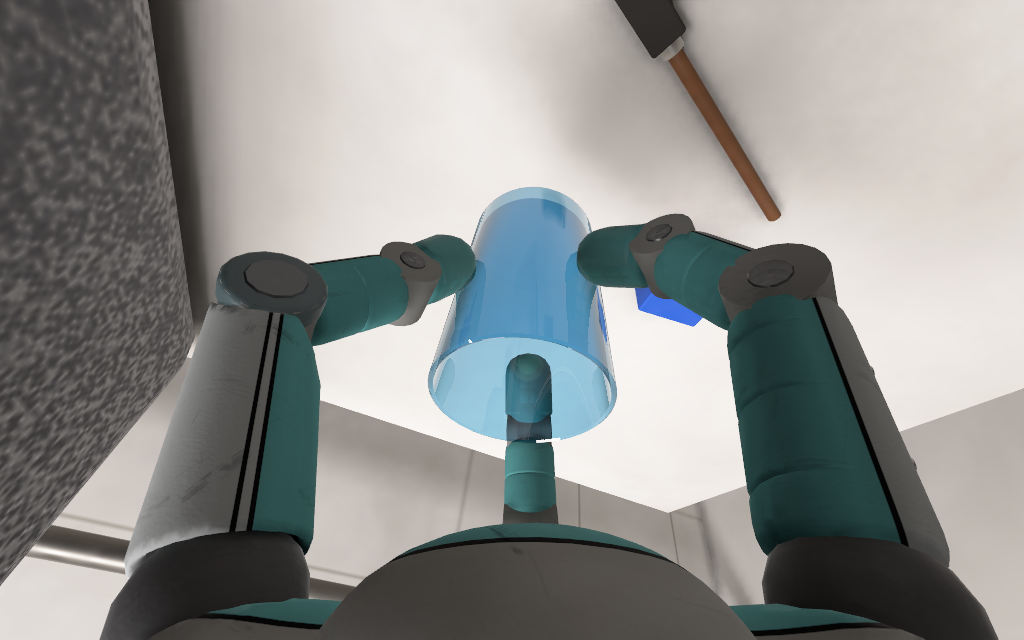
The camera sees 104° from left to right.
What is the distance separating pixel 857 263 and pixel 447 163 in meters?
0.370

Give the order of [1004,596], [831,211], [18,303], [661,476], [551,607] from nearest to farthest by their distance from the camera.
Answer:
[551,607], [18,303], [831,211], [661,476], [1004,596]

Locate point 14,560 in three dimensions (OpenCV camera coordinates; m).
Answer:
(-0.403, 0.195, 0.324)

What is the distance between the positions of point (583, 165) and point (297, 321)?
11.05 inches

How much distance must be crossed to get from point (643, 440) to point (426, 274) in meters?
0.583

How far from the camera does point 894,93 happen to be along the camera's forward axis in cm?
26.1

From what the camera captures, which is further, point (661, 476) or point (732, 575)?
point (732, 575)

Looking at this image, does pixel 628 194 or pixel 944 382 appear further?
pixel 944 382

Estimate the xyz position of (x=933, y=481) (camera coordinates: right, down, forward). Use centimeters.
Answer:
(130.6, 50.0, 123.8)

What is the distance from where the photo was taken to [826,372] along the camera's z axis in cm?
6.8

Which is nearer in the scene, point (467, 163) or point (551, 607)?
point (551, 607)

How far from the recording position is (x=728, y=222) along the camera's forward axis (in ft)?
1.114

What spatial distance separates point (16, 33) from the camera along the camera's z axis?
0.578ft

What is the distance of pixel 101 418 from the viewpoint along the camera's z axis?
1.174 ft

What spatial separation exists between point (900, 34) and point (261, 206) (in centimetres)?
49.2

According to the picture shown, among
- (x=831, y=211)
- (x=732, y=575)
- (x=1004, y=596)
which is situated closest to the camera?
(x=831, y=211)

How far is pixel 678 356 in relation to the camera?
470mm

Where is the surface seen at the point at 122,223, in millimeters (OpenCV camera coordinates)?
(-277, -69, 284)

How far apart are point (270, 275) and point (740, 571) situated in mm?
2131

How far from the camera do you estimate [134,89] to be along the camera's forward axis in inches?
9.73

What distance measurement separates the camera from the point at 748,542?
1.669m

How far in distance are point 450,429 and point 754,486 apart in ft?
2.055

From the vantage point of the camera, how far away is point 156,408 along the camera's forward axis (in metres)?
1.172
